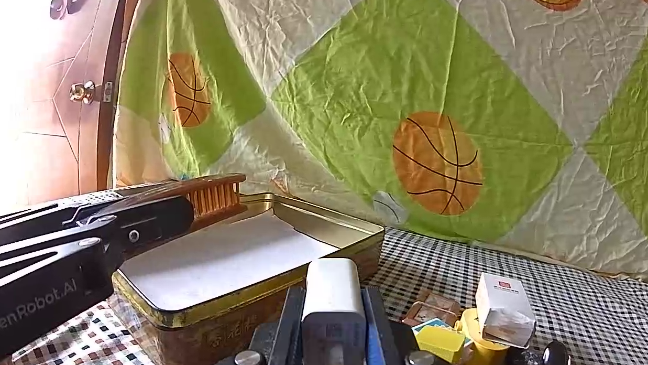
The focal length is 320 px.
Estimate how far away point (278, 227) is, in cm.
44.9
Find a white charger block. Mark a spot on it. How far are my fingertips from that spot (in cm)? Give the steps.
Where the fingertips would meet: pixel (333, 302), depth ≈ 12.9 cm
White charger block: pixel (333, 324), depth ≈ 9.7 cm
Ahead = object depth - fingertip depth = 9.7 - 12.9 = -3.2 cm
Right of the fingertips ≈ 0.0 cm
Down from the fingertips ≈ -0.2 cm
Straight-line distance = √(ahead² + right² + down²) = √((-3.2)² + 0.0² + (-0.2)²) = 3.2 cm
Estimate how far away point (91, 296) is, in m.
0.074
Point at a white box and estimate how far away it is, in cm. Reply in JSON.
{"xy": [505, 314], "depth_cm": 19.4}
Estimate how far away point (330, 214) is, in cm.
42.6
